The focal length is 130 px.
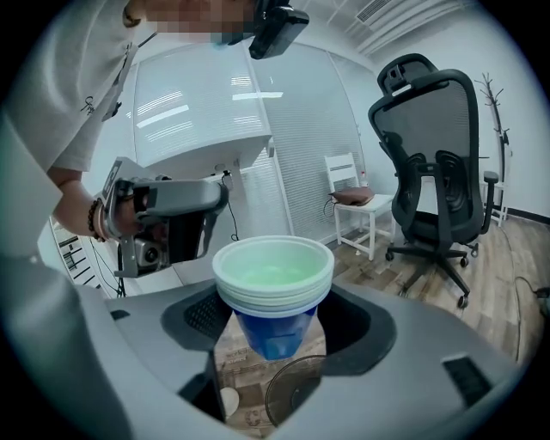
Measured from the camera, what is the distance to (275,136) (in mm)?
949

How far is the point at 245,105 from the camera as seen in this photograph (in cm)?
85.5

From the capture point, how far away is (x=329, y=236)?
1294 millimetres

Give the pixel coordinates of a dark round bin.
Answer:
(296,391)

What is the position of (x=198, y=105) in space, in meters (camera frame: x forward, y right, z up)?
(0.752, -0.600, 0.844)

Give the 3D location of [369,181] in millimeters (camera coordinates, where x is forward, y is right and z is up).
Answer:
(1380, 1150, 392)

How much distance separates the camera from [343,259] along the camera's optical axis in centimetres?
98.3

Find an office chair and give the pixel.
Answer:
[435, 163]

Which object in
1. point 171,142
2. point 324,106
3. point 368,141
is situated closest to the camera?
point 171,142

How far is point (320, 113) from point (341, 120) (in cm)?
27.1

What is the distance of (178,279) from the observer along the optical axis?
2.879 ft

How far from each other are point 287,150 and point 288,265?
3.522ft

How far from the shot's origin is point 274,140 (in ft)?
3.132

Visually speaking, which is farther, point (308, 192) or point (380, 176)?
point (380, 176)

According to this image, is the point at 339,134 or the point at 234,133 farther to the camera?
the point at 339,134

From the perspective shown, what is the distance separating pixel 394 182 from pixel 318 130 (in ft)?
5.212

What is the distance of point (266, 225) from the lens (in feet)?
3.543

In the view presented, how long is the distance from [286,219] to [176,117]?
1234mm

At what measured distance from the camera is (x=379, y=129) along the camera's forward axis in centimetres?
48.1
